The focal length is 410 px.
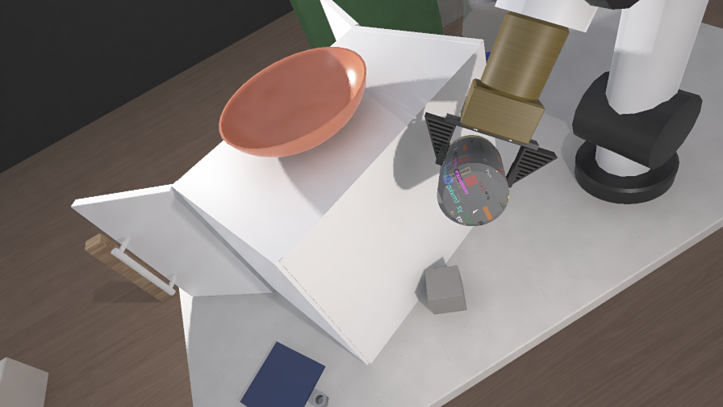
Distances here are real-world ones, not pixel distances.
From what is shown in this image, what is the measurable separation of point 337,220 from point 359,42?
32.5 cm

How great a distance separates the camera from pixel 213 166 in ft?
1.75

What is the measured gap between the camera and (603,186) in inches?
24.23

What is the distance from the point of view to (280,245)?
0.40 metres

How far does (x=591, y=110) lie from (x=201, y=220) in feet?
1.89

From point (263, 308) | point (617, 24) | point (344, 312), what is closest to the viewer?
point (344, 312)

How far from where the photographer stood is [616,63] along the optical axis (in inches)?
20.26

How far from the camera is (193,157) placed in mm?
2519

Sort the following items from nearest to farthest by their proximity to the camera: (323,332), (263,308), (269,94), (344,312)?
1. (344,312)
2. (269,94)
3. (323,332)
4. (263,308)

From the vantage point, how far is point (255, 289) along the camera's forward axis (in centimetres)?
73.0

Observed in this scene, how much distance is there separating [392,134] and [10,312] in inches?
102.56

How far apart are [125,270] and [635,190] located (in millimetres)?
1729

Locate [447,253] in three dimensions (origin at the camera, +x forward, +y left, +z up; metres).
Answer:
(0.649, -0.137, -0.079)

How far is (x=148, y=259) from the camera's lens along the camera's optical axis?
0.69 meters

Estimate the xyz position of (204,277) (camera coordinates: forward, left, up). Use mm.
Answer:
(717, 277, -130)

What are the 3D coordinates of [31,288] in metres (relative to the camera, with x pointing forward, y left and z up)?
(2.204, 1.788, -0.462)

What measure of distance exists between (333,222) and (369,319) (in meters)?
0.19

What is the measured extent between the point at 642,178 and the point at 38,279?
277.5 cm

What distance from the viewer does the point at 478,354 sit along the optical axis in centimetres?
55.4

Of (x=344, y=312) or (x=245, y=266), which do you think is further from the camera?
(x=245, y=266)

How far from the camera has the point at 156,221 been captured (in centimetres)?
59.2

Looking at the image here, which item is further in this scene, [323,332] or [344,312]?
[323,332]

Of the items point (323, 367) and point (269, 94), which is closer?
point (269, 94)
